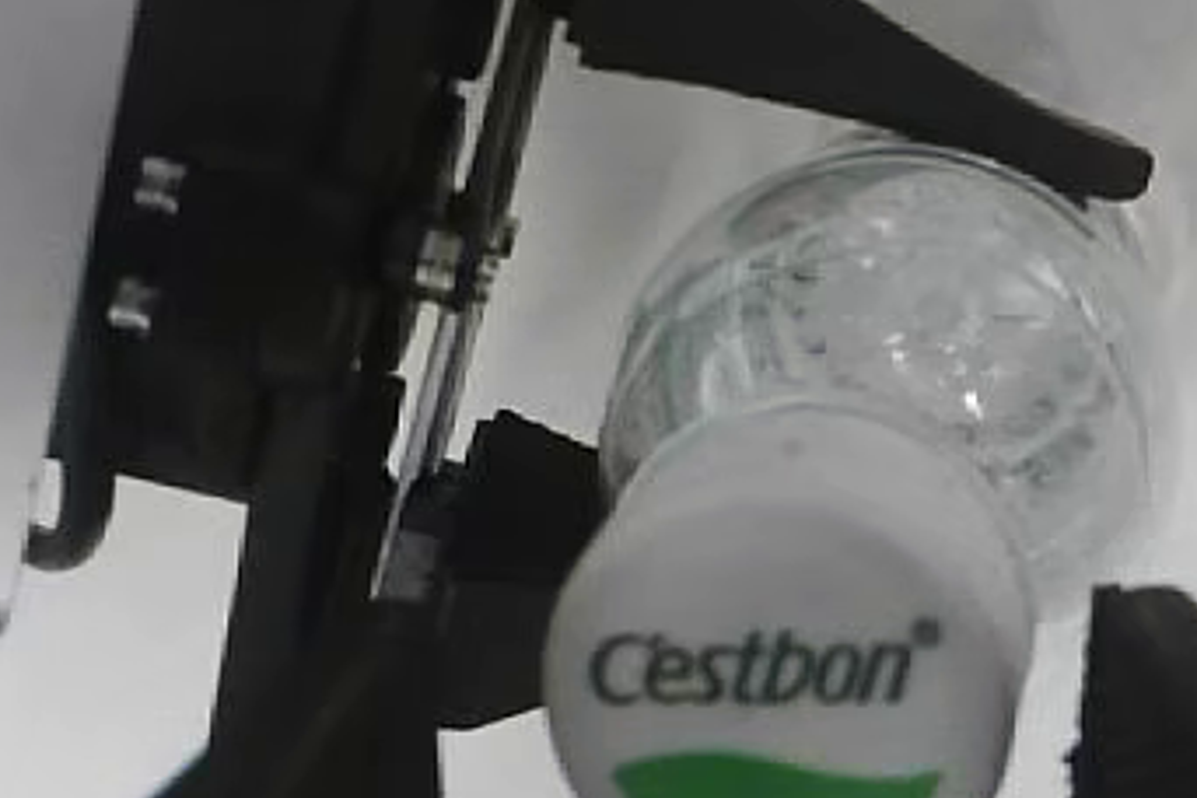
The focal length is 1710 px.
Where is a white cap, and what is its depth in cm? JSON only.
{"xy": [789, 652], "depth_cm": 10.4}
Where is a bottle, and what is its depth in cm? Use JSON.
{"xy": [883, 446], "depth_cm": 11.1}
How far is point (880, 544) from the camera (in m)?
0.104
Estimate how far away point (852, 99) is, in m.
0.184
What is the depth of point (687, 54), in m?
0.180
